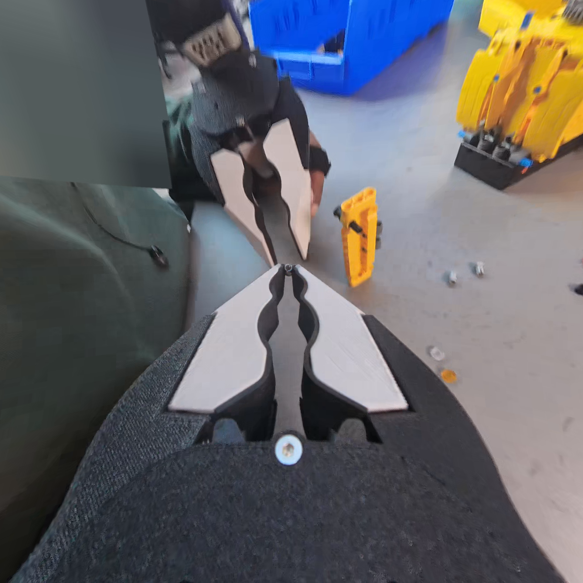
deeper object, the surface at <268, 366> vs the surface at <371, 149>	surface at <371, 149>
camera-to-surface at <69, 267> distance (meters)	0.176
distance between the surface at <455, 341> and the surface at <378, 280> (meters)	0.073
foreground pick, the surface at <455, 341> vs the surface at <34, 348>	surface at <34, 348>
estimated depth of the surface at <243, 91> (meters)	0.184
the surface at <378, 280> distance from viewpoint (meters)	0.216
